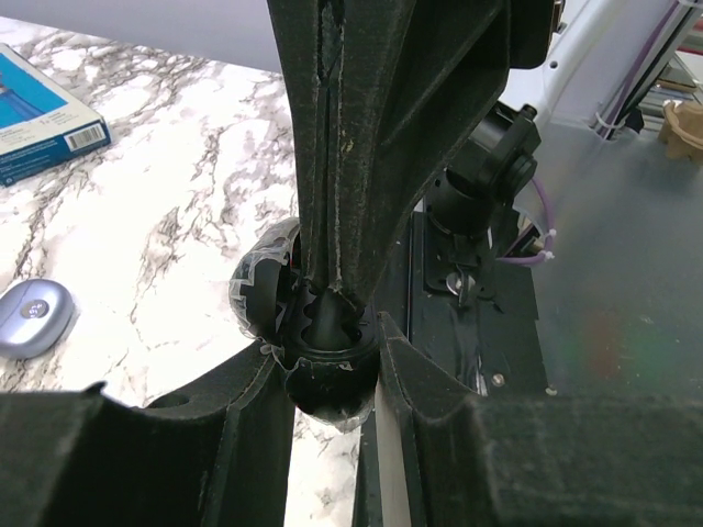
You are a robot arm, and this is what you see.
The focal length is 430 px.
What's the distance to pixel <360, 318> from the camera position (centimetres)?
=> 10.9
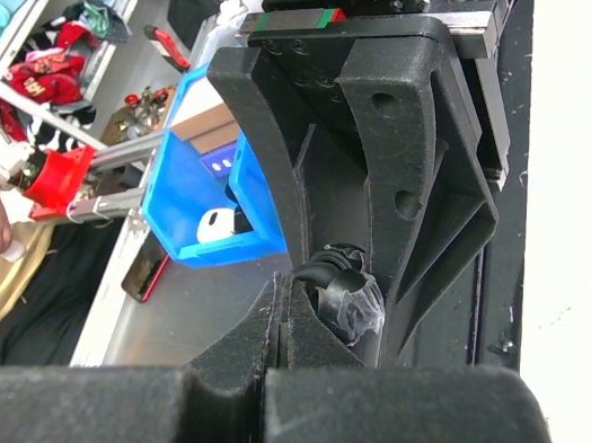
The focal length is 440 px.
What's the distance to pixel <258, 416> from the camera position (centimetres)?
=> 5.1
